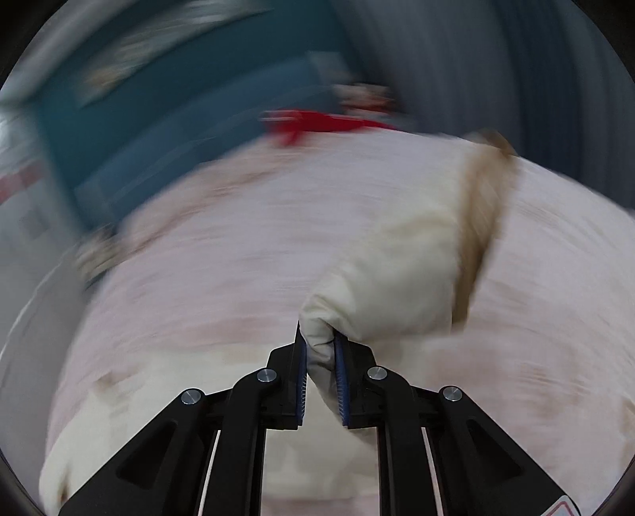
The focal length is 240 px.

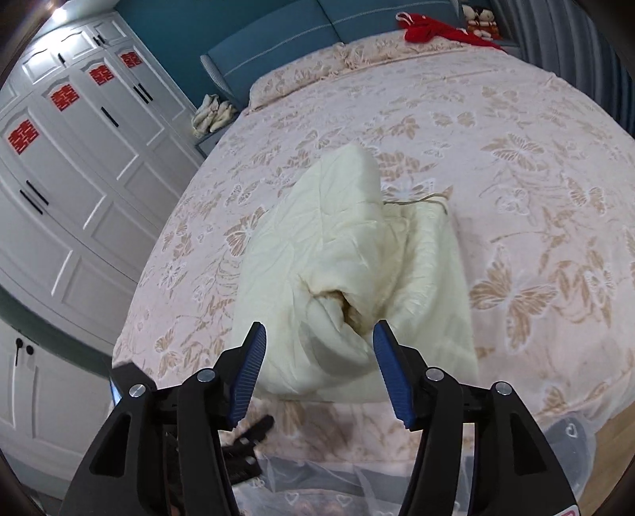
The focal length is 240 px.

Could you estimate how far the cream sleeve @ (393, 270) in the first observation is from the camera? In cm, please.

around 11.1 cm

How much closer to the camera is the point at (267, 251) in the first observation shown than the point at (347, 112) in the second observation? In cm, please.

13.0 cm

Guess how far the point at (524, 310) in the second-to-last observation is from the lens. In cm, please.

around 22.6 cm

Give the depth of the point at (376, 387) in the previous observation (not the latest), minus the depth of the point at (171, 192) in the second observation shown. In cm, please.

-144.1 cm

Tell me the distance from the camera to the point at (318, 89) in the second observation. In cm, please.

around 102.4 cm

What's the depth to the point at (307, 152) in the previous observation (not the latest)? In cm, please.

around 114.5 cm

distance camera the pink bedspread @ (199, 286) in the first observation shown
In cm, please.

around 55.0 cm

